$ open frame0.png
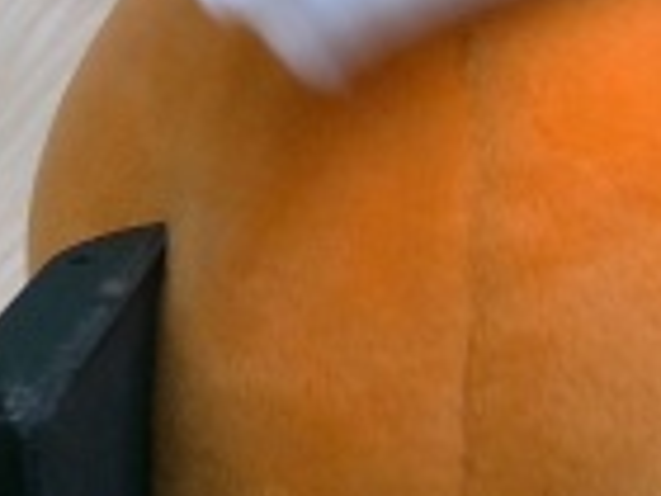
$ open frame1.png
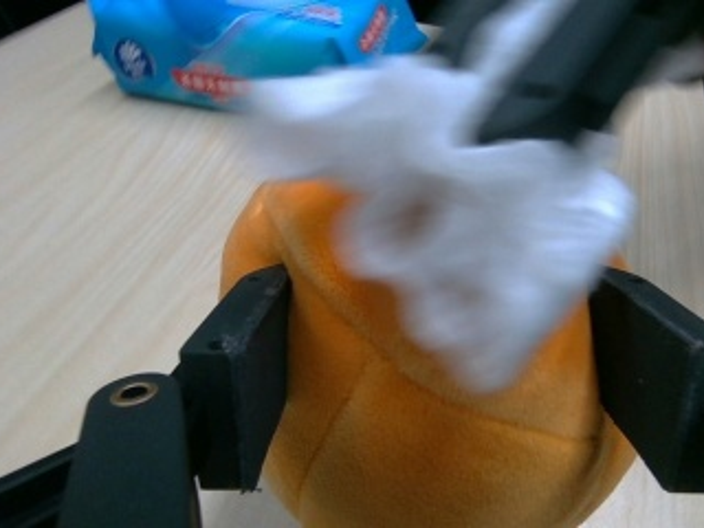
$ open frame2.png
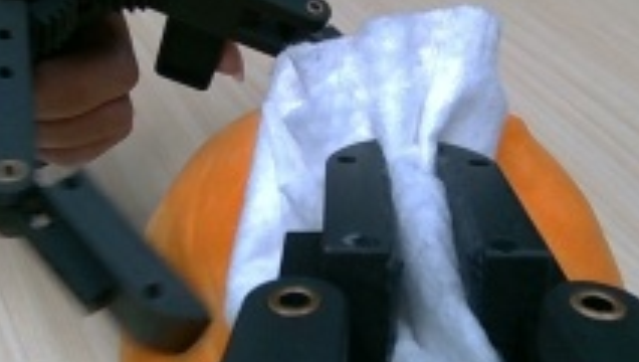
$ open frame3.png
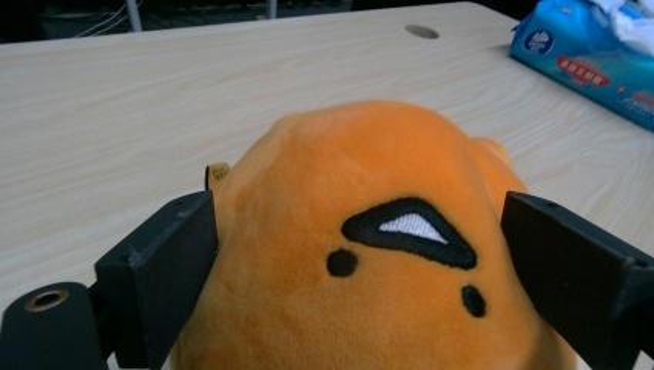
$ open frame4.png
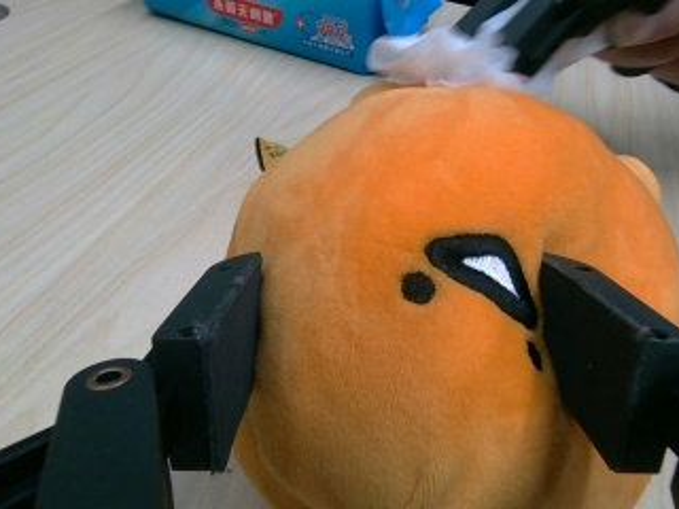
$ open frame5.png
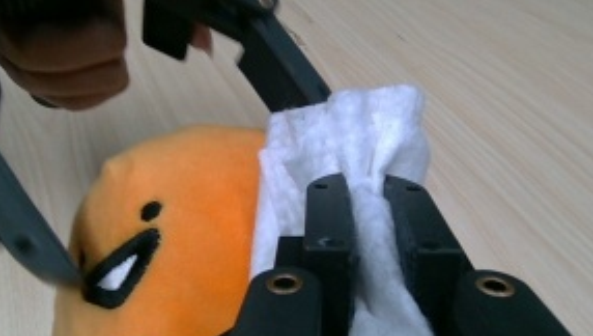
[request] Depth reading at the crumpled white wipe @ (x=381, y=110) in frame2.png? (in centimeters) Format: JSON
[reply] {"answer_cm": 11.7}
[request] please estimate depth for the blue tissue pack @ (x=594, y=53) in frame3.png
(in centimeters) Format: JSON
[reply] {"answer_cm": 37.3}
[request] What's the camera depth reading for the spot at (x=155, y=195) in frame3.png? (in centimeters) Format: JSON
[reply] {"answer_cm": 19.6}
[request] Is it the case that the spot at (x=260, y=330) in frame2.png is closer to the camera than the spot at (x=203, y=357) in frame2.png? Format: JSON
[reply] {"answer": true}
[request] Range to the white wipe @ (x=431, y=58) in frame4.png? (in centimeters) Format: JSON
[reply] {"answer_cm": 14.3}
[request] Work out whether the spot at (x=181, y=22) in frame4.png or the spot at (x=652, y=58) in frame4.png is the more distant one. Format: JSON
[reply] {"answer": "spot at (x=181, y=22) in frame4.png"}
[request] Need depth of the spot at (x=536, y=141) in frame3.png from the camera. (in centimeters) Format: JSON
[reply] {"answer_cm": 30.8}
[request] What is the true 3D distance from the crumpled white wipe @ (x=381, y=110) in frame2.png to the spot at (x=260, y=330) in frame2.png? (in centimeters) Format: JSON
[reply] {"answer_cm": 6.2}
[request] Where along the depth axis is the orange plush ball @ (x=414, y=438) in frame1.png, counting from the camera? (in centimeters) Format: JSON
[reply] {"answer_cm": 7.6}
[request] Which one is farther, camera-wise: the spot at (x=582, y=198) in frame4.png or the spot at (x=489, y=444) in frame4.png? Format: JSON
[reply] {"answer": "spot at (x=582, y=198) in frame4.png"}
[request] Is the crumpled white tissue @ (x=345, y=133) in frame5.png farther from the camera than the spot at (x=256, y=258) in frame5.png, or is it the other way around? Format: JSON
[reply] {"answer": "crumpled white tissue @ (x=345, y=133) in frame5.png"}
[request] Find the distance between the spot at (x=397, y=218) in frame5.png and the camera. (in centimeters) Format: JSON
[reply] {"answer_cm": 8.8}
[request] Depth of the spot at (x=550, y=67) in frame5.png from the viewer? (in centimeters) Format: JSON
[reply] {"answer_cm": 35.4}
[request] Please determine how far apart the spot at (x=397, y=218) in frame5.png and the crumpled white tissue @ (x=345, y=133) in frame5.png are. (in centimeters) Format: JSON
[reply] {"answer_cm": 3.8}
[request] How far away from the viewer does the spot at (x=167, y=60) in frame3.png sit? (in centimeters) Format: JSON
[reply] {"answer_cm": 30.4}
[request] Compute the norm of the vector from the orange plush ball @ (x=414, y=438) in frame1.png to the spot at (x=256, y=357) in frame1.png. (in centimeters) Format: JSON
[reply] {"answer_cm": 2.8}
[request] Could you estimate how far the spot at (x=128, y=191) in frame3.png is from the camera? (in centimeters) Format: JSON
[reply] {"answer_cm": 19.5}
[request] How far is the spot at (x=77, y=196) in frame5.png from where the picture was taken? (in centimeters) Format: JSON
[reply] {"answer_cm": 25.6}
